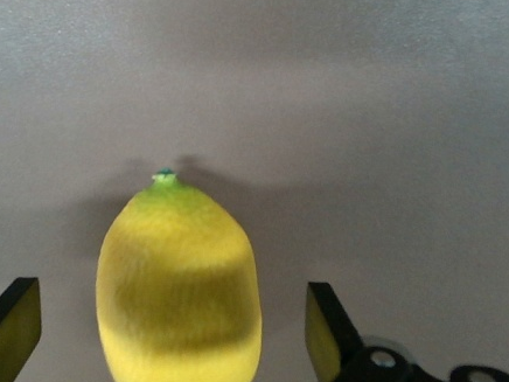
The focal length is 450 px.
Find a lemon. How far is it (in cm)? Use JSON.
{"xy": [179, 305], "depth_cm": 14.5}
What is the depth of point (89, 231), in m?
0.198
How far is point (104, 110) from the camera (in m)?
0.186
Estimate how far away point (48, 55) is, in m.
0.181
